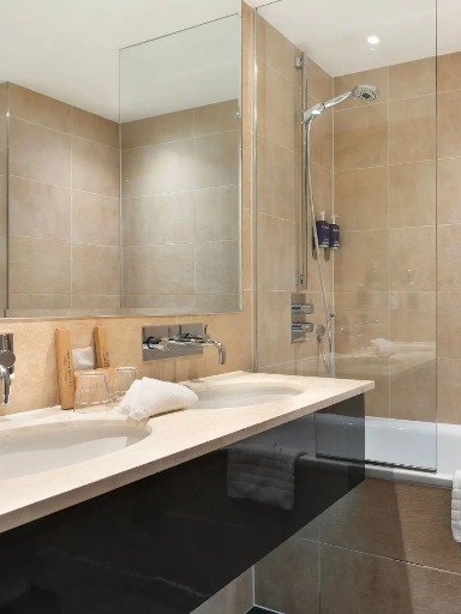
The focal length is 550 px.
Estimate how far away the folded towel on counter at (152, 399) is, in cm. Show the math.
Edge pixels: (115, 409), (191, 388)
True size ≈ 19.6 cm
Size in pixels = √((191 - 115)² + (409 - 388)²) = 79 px
Distance from the camera = focal length × true size / size in pixels = 550 × 19.6 / 79 = 136.5 cm
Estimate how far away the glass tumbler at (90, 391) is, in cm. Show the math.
Edge pixels: (92, 369), (92, 406)
True size ≈ 9.6 cm
Size in pixels = 406 - 369 = 37 px
Distance from the camera = focal length × true size / size in pixels = 550 × 9.6 / 37 = 142.7 cm
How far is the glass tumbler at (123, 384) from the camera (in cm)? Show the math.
Edge pixels: (117, 366), (117, 399)
True size ≈ 9.1 cm
Size in pixels = 399 - 366 = 33 px
Distance from the camera = focal length × true size / size in pixels = 550 × 9.1 / 33 = 151.7 cm
